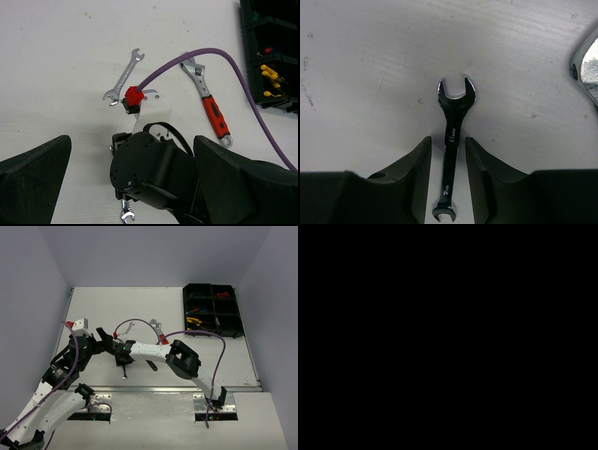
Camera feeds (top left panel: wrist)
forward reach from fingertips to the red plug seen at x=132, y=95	109 mm.
